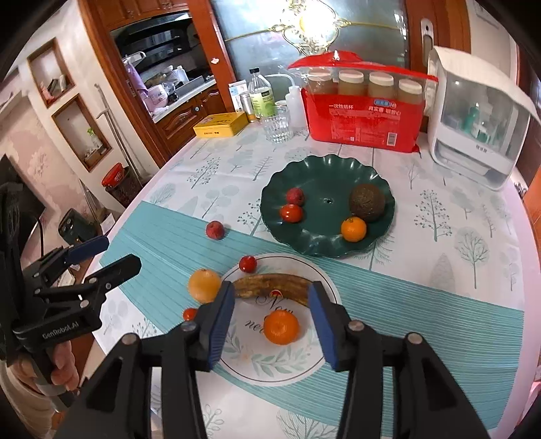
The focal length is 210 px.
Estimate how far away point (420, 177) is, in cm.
35.8
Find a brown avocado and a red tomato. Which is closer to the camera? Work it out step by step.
Brown avocado: at (367, 200), depth: about 28.5 cm
Red tomato: at (290, 212), depth: about 34.1 cm
Depths: 28.5 < 34.1
Closer to the camera: brown avocado
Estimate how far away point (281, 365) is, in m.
0.232
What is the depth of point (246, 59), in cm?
53.6
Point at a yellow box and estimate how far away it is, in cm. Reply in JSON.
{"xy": [224, 124], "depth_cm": 59.1}
